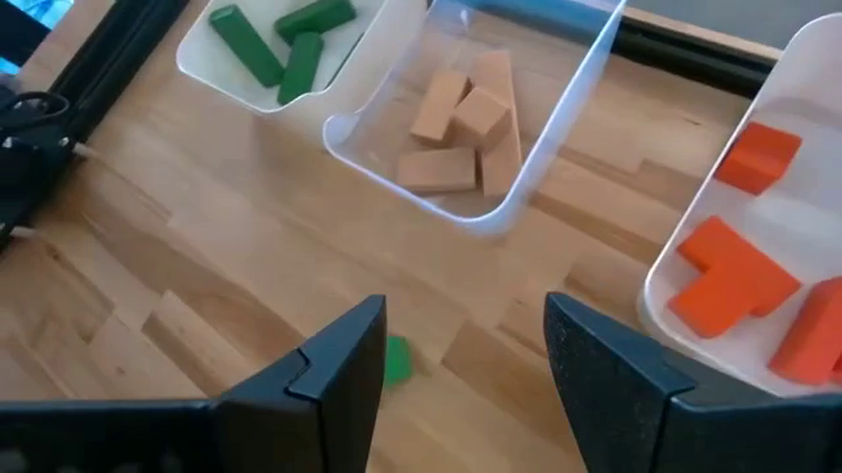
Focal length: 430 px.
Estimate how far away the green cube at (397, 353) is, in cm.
31.5
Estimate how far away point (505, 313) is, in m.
0.305
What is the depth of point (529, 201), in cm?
32.2
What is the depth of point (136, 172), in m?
0.441
